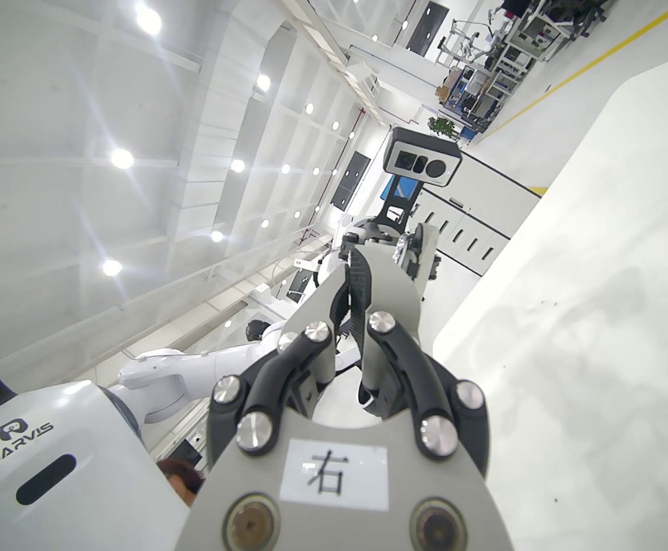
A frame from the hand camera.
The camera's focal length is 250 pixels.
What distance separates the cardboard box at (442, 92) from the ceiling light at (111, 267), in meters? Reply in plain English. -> The 3D distance between the cardboard box at (442, 92) and the ceiling light at (111, 267) comes to 6.169 metres.
